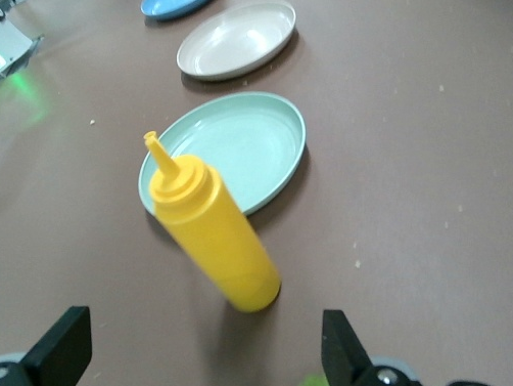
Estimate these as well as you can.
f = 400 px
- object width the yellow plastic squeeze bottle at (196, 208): 4 centimetres
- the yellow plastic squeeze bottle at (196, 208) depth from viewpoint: 23 centimetres
